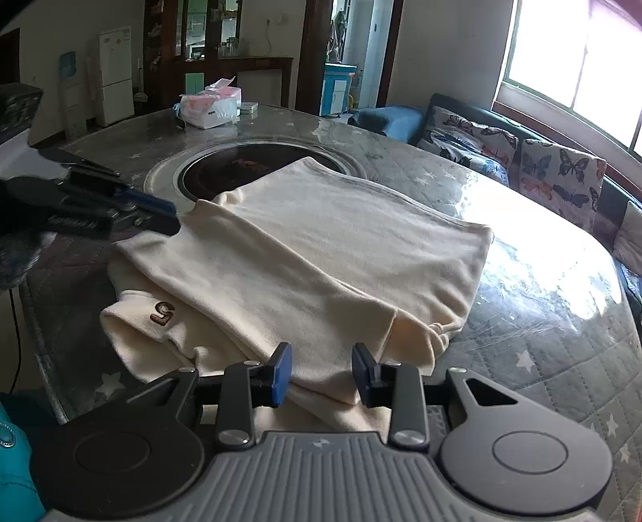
Tell me the distance between the spot at pixel column 329, row 367 and the spot at pixel column 82, row 327. Measure in cm.
about 19.6 cm
The spot at pixel column 87, row 230 — depth? Measure in cm.
about 14.3 cm
Let me check the distance from the spot at pixel column 249, row 36 to the spot at pixel column 555, row 224. Measure in cm.
about 314.4 cm
Work out which of the spot at pixel column 536, row 167 and the spot at pixel column 300, row 76 is closer to the camera.
the spot at pixel column 536, row 167
Which has the larger distance to the camera, the spot at pixel column 329, row 367 or the spot at pixel column 555, row 224?
the spot at pixel column 555, row 224
How far back from the lens is the spot at pixel column 249, row 36? Measure in cm.
about 219.6 cm
please estimate depth for the spot at pixel column 82, row 327
Measure in cm.
about 17.9 cm
